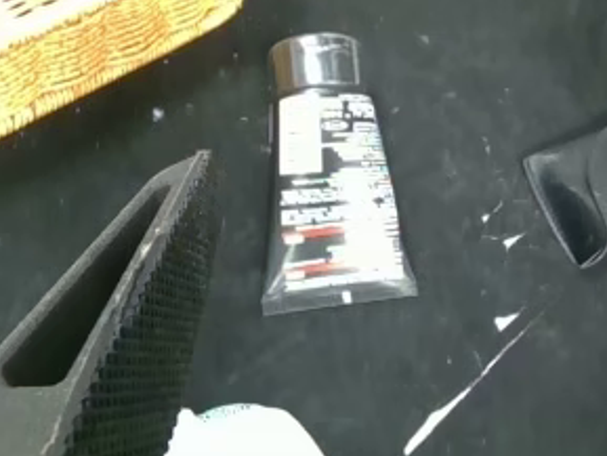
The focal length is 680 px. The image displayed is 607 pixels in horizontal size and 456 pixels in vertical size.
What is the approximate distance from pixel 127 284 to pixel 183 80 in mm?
275

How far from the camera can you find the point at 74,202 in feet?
1.064

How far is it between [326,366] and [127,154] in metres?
0.137

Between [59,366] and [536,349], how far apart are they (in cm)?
29.0

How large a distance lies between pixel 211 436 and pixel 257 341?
90 millimetres

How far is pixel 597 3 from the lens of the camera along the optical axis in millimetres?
431

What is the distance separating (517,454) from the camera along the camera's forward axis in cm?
31.5

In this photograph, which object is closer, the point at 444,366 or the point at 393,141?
the point at 444,366

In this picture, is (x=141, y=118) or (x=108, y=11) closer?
(x=108, y=11)

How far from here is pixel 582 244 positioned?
36.2 centimetres

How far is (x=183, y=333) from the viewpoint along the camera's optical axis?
0.111m

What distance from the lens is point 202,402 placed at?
30.2 centimetres

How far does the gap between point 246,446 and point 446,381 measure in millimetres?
131

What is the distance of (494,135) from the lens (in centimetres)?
37.8

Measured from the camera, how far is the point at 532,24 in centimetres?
41.2

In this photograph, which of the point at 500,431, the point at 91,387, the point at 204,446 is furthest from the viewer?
the point at 500,431

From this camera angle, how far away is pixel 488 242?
0.353 meters

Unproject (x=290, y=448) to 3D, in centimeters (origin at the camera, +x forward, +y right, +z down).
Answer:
(22.1, -0.3, 6.9)

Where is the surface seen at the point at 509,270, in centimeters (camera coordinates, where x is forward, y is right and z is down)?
(35.0, 10.9, 2.3)

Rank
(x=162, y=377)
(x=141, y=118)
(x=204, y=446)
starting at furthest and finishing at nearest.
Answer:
(x=141, y=118), (x=204, y=446), (x=162, y=377)

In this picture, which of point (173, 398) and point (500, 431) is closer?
point (173, 398)

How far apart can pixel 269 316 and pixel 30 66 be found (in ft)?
0.483

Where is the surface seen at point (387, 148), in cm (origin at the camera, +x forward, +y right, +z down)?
(36.2, 4.6, -4.3)
